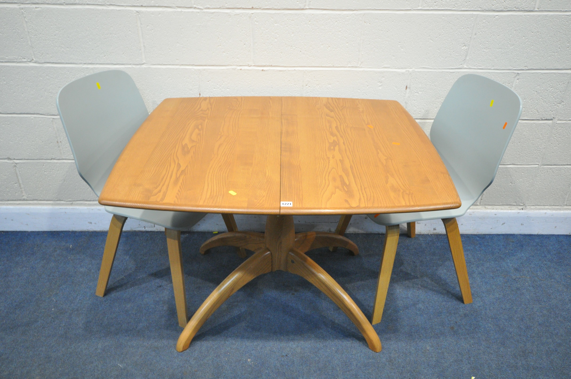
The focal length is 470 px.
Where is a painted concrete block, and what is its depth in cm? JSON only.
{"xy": [83, 35], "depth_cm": 183.0}
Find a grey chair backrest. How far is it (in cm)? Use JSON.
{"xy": [475, 130], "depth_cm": 163.8}
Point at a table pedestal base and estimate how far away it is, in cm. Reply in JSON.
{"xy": [276, 259], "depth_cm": 180.6}
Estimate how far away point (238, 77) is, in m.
1.927
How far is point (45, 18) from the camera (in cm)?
179.5
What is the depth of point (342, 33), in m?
1.846
